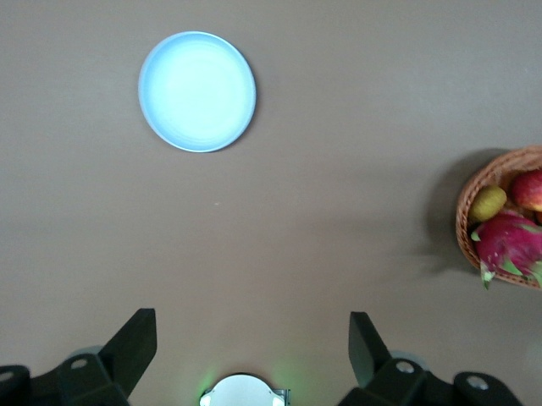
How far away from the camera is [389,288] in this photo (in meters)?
0.674

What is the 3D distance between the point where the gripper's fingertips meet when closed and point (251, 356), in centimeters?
61.4

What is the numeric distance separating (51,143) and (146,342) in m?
0.620

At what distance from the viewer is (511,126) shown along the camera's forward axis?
23.39 inches

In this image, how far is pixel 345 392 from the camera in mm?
735

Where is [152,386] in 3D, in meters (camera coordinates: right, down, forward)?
(-0.276, 0.407, 0.738)

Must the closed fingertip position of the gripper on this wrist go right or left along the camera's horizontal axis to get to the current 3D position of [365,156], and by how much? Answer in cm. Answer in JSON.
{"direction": "right", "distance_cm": 18.1}

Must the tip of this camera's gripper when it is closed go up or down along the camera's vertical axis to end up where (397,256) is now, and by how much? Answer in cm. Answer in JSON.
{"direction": "down", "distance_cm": 3.8}

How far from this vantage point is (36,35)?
0.566 metres

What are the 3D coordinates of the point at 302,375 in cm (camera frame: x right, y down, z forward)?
(6.5, 37.5, 72.6)

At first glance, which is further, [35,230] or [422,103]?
[35,230]

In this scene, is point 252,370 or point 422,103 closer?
point 422,103

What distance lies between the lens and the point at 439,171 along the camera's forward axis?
0.615 m

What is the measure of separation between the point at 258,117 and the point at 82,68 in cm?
32.3

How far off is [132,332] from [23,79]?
0.664 meters

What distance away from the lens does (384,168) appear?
61.5 centimetres

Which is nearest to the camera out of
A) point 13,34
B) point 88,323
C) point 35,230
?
point 13,34

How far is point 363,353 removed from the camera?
0.125 metres

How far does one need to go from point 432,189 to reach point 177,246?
0.509 meters

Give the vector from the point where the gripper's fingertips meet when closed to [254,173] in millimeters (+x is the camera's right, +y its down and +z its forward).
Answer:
(-26, -124, 455)

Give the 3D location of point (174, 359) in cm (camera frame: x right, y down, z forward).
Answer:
(-22.0, 33.9, 72.0)

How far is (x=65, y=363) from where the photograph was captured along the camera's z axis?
0.105m

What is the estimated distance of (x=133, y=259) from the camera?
0.664m

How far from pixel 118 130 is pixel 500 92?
0.694 meters

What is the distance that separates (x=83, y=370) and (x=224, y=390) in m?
0.688

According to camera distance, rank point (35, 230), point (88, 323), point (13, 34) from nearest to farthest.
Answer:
point (13, 34)
point (35, 230)
point (88, 323)

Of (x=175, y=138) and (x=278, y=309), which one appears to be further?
(x=278, y=309)
